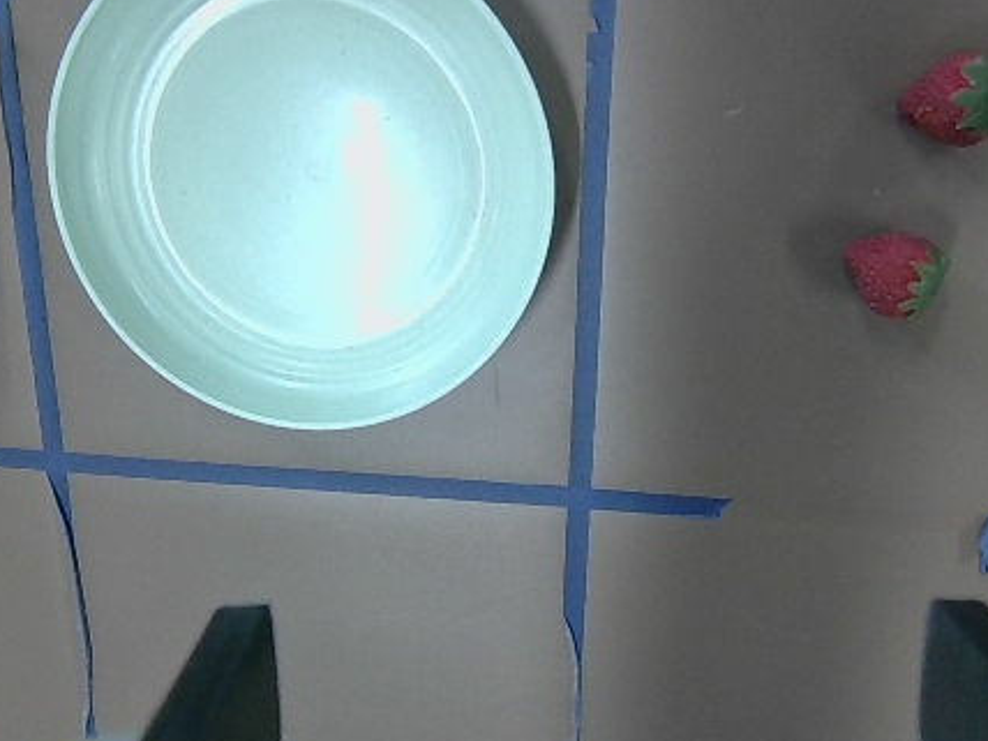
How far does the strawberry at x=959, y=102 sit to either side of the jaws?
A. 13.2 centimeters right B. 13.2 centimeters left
A
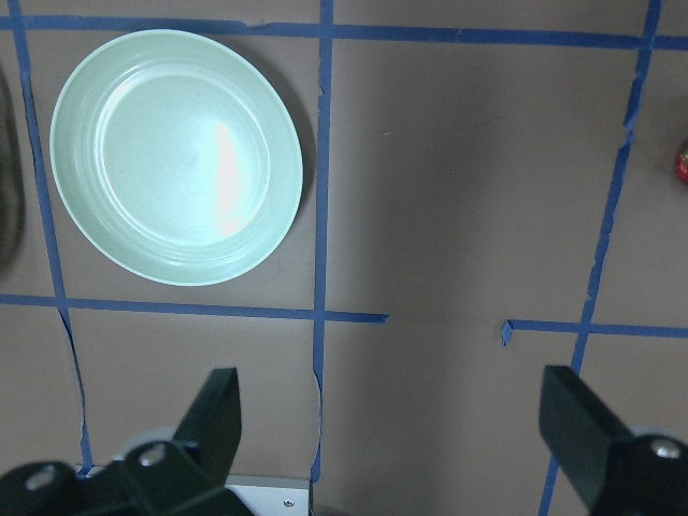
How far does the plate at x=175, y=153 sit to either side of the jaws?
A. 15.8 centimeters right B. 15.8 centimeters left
B
